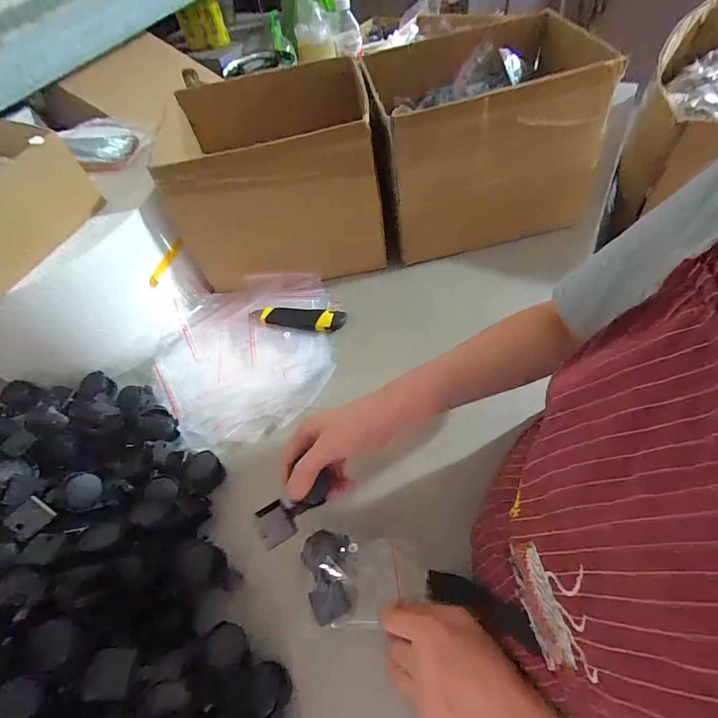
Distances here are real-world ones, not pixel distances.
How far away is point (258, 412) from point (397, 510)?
242 millimetres

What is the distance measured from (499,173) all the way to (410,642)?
1.954ft

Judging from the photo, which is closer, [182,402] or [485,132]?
[485,132]

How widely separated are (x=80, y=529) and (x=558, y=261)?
0.788 metres

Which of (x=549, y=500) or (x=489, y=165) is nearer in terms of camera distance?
(x=549, y=500)

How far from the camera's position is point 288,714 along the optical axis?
375mm

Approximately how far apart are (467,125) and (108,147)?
55.9cm

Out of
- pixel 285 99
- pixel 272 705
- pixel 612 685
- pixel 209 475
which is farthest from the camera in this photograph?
pixel 285 99

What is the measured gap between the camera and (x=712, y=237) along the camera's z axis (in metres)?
0.227

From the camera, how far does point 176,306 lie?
65.9 cm

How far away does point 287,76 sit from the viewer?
0.686 m

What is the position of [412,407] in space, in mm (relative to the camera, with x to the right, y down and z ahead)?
(57, 52, 425)

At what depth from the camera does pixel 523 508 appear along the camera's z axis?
0.905 feet

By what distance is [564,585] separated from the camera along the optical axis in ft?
0.768

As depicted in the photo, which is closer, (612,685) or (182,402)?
(612,685)

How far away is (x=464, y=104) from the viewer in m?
0.502

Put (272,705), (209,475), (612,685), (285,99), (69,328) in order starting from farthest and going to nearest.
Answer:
1. (285,99)
2. (69,328)
3. (209,475)
4. (272,705)
5. (612,685)

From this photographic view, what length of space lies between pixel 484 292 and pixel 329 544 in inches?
18.37

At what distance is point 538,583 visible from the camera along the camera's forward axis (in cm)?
25.4

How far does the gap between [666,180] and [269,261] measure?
0.653 m

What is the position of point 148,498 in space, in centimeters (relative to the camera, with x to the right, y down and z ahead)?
(-25.1, 16.6, 47.9)

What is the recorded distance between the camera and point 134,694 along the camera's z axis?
1.104ft

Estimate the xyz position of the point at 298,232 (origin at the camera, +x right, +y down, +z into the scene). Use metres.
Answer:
(-0.100, -0.210, 0.665)
